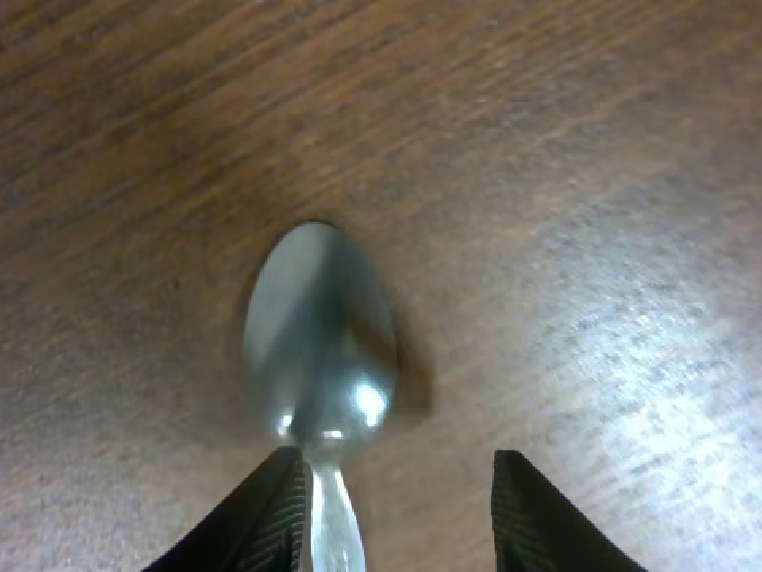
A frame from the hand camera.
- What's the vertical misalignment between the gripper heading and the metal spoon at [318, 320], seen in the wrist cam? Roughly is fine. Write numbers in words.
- Up by one inch.
